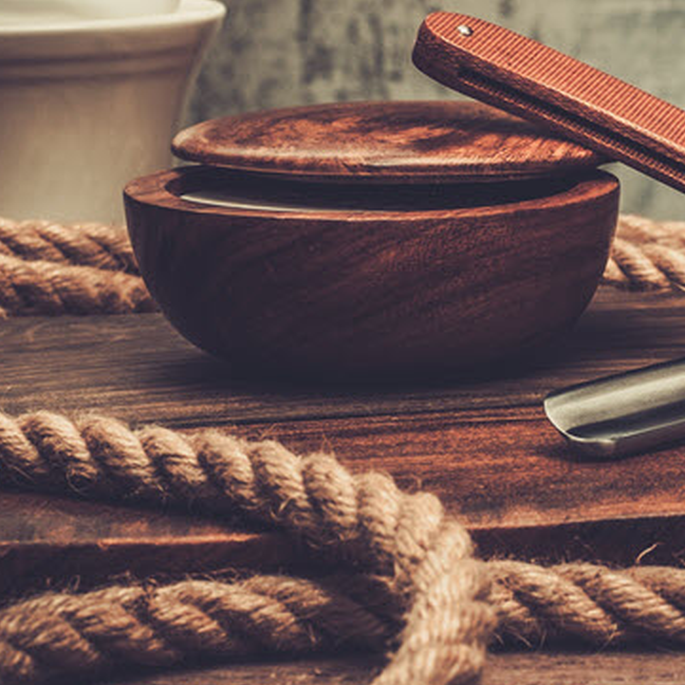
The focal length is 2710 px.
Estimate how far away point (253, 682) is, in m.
0.512
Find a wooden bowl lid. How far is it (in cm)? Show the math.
Position in the image: (384, 143)
Endpoints: (171, 143), (604, 158)
Apparent size = √((604 − 171)² + (158 − 143)²) = 433 px
Real size ≈ 9.5 cm
Depth = focal length × real size ÷ apparent size = 2710 × 9.5 ÷ 433 = 59.5 cm
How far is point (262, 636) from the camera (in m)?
0.517
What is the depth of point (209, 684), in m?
0.511
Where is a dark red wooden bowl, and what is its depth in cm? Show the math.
Position in the image: (374, 240)
Endpoints: (131, 243), (613, 228)
Apparent size = √((613 − 131)² + (243 − 228)²) = 482 px
Real size ≈ 10.5 cm
Depth = focal length × real size ÷ apparent size = 2710 × 10.5 ÷ 482 = 59.0 cm
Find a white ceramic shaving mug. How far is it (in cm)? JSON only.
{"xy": [33, 107], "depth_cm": 73.8}
